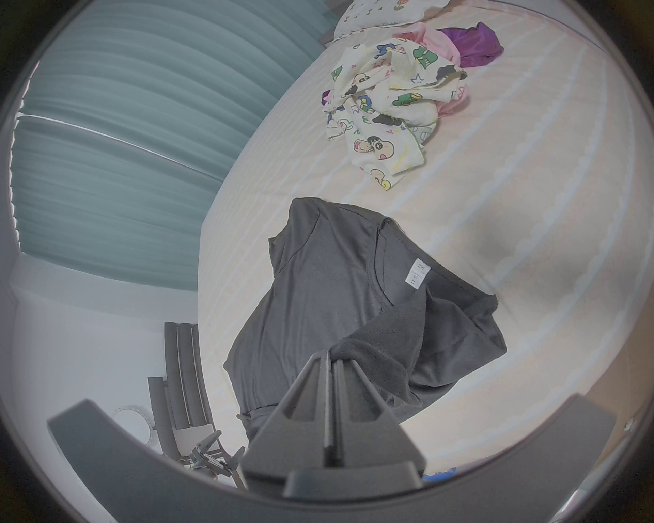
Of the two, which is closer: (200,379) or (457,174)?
(457,174)

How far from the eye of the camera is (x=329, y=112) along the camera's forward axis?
0.36m

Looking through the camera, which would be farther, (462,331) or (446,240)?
(446,240)

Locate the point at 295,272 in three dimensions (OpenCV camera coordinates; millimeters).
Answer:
(-58, 20, 332)

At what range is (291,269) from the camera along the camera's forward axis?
0.34 m

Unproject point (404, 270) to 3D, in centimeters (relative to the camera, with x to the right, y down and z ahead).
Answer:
(9.6, 1.1, 20.9)

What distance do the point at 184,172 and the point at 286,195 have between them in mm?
1402

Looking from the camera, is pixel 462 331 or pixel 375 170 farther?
pixel 375 170

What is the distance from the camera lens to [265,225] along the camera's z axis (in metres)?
0.46

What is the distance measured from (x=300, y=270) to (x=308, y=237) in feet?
0.20

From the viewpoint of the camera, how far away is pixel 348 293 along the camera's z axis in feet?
0.82

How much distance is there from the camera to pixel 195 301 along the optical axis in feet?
6.92

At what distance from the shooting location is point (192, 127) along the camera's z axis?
2.910 ft

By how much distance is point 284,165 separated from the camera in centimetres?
47.7

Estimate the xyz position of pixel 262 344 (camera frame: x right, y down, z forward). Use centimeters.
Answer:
(-14.3, 18.4, 36.1)

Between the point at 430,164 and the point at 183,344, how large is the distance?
8.435 feet

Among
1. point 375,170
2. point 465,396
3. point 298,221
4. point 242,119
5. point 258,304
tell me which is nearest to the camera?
point 465,396

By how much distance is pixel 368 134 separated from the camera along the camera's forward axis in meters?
0.22

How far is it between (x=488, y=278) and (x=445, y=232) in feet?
0.24

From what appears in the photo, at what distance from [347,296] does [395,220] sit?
12.6cm

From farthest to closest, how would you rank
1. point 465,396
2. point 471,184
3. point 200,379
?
point 200,379 → point 471,184 → point 465,396

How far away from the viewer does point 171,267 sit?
1.75 m

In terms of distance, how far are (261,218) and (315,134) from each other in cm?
27.6
